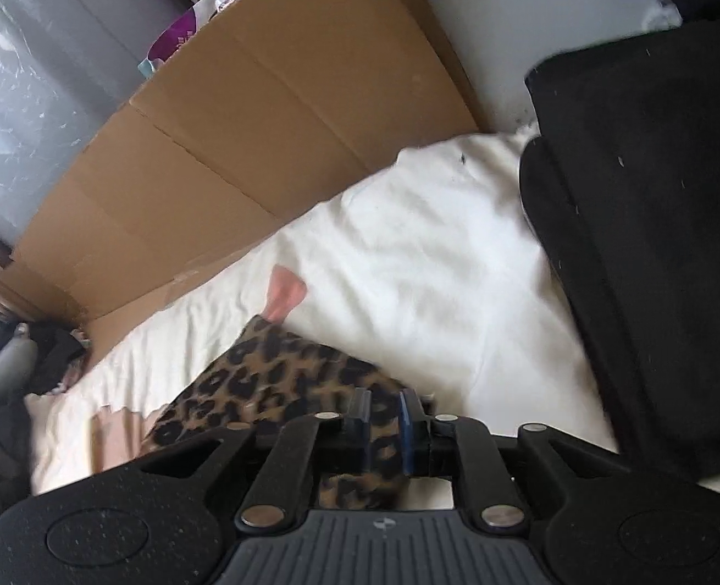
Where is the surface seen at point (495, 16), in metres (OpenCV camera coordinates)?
(0.094, -0.201, 0.233)

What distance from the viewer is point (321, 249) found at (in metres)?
0.330

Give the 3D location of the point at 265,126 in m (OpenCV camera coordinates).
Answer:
(-0.078, -0.135, 0.308)

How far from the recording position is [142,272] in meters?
0.527

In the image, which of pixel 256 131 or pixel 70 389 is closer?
pixel 256 131

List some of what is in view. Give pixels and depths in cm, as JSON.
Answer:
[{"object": "garment", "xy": [270, 374], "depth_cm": 26.3}]

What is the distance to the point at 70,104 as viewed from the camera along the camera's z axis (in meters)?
0.367

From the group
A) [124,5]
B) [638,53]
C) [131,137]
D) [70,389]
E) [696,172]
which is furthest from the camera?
[70,389]

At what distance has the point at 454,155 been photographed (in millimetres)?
269

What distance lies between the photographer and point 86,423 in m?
0.427

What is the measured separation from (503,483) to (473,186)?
0.217 m

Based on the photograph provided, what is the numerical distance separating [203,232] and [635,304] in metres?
0.420

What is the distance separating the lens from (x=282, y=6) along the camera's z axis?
21.6cm

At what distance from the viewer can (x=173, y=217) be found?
1.384ft

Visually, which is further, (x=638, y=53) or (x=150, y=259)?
(x=150, y=259)

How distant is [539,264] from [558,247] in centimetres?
1.4

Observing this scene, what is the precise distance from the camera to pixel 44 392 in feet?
1.763

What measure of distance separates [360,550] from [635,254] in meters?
0.174
